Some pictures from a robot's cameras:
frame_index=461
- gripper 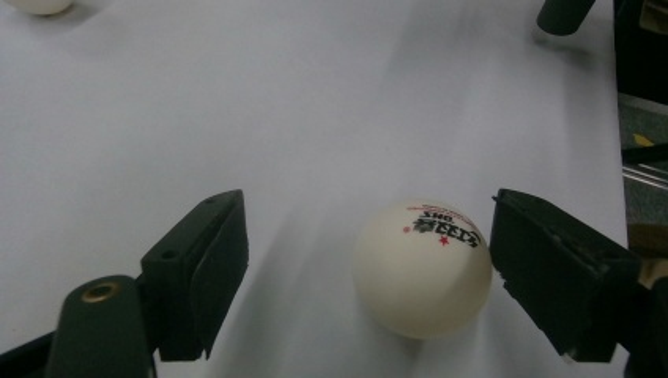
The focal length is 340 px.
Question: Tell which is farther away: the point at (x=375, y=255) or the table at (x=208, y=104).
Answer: the table at (x=208, y=104)

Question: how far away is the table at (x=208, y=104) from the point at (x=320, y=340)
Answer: 0.119m

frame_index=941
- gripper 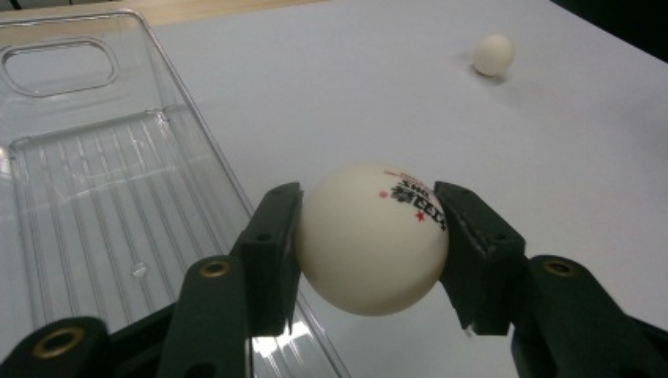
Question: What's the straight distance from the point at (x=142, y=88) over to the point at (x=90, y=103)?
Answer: 0.037m

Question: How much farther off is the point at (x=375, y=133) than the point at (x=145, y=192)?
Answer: 0.068m

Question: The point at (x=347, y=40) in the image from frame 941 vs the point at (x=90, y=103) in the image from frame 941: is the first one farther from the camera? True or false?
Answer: true

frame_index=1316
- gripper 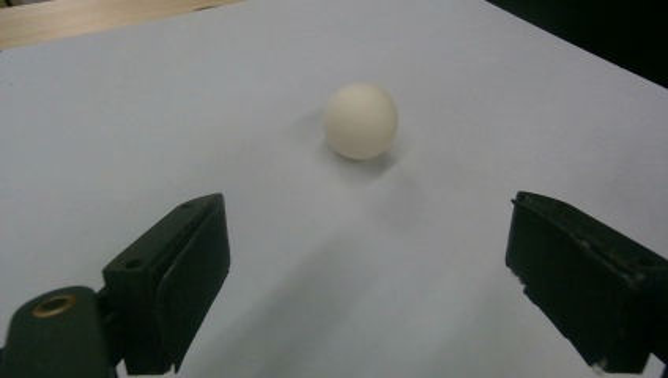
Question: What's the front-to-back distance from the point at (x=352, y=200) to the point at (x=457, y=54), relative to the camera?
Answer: 0.113m

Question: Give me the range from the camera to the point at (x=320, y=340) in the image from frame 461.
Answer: 0.109m

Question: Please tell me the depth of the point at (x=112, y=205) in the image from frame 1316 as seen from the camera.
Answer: 0.153m

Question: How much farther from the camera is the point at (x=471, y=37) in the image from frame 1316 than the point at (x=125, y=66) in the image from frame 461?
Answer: 0.136m

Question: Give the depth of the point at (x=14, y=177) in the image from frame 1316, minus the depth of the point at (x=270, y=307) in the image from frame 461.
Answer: 0.041m

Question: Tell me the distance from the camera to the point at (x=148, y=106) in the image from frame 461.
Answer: 0.161m

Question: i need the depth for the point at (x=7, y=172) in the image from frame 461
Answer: 0.135m

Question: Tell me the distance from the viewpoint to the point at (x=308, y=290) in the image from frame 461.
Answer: 0.118m

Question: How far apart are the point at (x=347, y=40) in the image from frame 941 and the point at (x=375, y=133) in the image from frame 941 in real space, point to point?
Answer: 0.140m

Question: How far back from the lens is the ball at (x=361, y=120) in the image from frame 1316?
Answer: 0.165m

